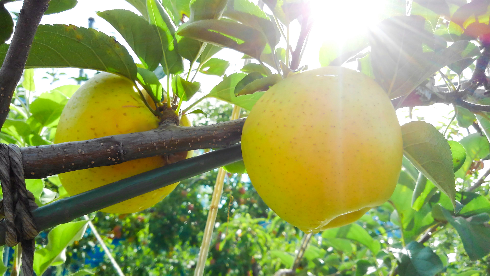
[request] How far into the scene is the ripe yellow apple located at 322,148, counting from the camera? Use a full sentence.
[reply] The camera is separated from the ripe yellow apple located at 322,148 by 17.8 centimetres.
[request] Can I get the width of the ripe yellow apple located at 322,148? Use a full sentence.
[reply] For the ripe yellow apple located at 322,148, the width is 8.7 centimetres.
